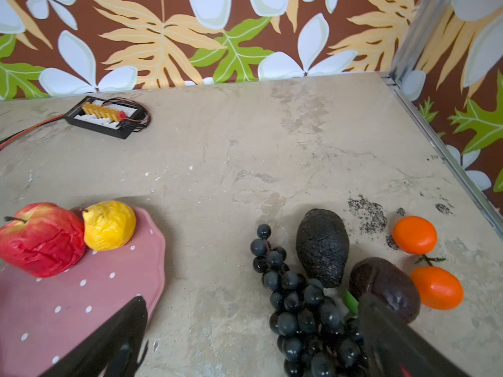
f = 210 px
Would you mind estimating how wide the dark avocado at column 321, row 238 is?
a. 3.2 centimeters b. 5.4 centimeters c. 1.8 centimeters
b. 5.4 centimeters
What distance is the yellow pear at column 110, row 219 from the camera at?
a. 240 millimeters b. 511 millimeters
a. 240 millimeters
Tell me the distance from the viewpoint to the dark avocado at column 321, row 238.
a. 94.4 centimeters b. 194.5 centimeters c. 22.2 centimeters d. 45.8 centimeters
c. 22.2 centimeters
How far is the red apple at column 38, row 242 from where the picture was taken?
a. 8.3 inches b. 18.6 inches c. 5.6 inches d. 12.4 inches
a. 8.3 inches
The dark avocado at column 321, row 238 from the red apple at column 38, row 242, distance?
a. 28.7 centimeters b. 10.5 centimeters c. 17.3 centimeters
a. 28.7 centimeters
